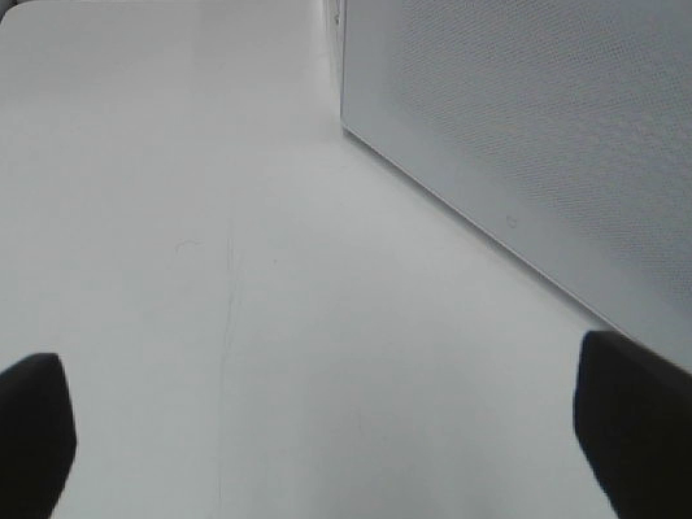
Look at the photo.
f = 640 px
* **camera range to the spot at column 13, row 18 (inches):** 25
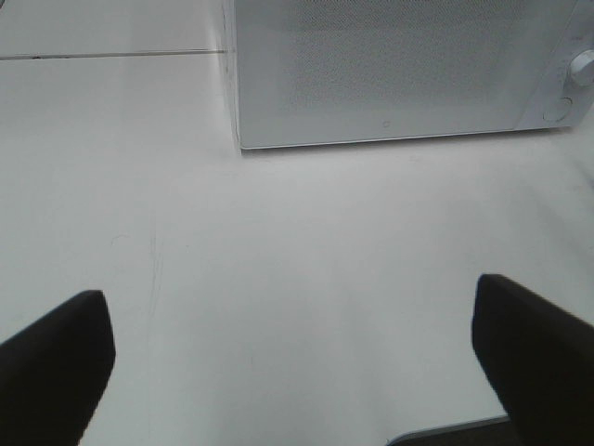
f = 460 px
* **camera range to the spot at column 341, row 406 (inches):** 14
